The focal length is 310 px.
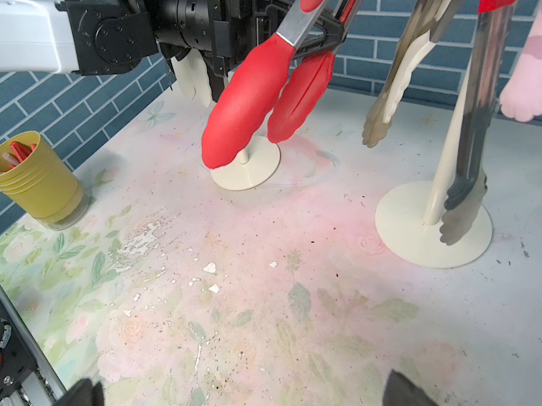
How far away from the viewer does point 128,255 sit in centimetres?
52.2

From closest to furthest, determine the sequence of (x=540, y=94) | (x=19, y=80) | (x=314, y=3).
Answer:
(x=314, y=3)
(x=540, y=94)
(x=19, y=80)

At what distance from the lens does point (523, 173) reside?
1.635ft

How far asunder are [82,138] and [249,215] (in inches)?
21.37

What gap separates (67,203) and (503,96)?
661 mm

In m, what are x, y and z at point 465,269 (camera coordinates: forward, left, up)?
(0.424, -0.241, -0.080)

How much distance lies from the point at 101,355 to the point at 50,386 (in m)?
0.09

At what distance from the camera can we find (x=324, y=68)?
29.0 centimetres

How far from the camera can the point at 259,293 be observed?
0.44 m

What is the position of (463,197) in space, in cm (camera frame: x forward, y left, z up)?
(29.0, -16.3, 0.3)

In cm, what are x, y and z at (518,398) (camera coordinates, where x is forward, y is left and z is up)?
(33.7, -24.4, -18.3)

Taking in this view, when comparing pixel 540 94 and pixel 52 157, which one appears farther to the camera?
pixel 52 157

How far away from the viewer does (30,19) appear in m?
0.25

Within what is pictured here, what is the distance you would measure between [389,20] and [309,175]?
299mm

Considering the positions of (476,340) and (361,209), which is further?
(361,209)

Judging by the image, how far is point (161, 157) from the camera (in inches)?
26.54

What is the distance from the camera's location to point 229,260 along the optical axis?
48.5 centimetres

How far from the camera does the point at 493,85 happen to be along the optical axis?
243 mm

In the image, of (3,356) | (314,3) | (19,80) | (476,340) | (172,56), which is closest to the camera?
(314,3)

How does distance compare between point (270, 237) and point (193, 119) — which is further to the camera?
point (193, 119)

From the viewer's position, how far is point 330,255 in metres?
0.46

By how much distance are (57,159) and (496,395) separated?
28.56 inches

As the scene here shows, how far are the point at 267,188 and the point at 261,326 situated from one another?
9.18 inches
